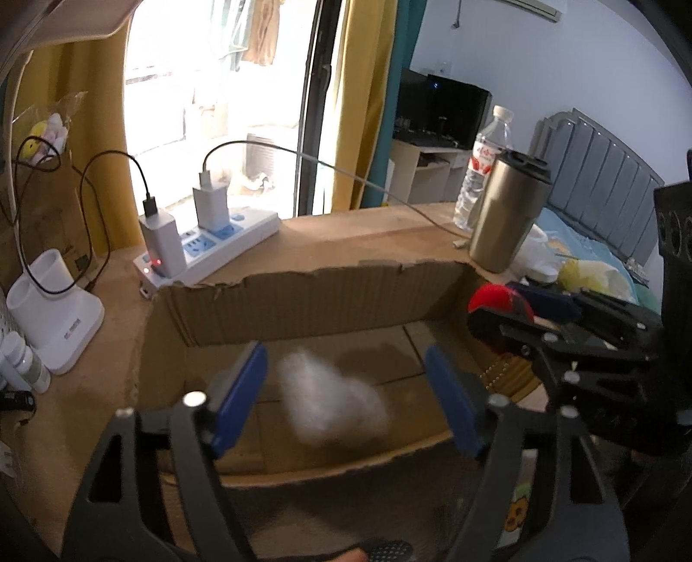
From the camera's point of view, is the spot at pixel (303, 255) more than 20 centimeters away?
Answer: Yes
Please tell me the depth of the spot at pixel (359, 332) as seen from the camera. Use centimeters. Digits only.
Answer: 23.2
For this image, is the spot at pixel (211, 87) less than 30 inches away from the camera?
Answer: No
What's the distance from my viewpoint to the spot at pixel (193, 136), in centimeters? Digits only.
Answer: 129.9
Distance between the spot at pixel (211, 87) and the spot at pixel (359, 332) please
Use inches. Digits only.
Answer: 62.2
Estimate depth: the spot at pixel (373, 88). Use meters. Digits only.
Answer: 0.748
